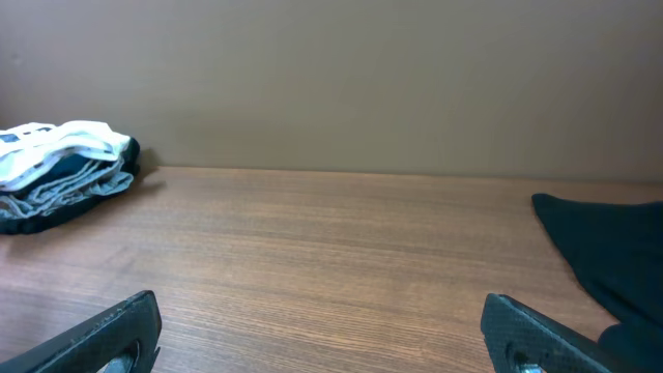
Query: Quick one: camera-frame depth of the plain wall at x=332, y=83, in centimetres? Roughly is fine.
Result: 58 centimetres
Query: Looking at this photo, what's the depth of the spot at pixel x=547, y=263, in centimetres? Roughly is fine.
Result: 38 centimetres
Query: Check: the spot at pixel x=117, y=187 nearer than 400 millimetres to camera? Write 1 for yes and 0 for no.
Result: 0
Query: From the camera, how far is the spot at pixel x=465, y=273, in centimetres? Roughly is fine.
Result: 37 centimetres
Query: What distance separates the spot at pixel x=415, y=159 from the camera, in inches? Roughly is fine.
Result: 24 inches
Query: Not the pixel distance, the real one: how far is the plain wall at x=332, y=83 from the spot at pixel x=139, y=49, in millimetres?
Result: 380 millimetres
